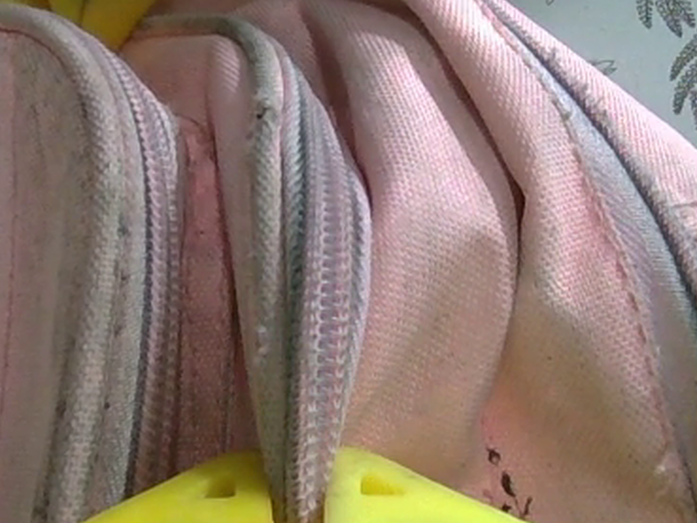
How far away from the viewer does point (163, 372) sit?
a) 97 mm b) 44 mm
a

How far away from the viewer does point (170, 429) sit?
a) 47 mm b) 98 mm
b

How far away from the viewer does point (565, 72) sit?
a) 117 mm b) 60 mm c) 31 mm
a

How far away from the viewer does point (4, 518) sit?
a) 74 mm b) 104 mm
b

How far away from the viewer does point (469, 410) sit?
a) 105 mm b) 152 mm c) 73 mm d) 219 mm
a

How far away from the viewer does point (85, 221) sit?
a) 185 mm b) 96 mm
b

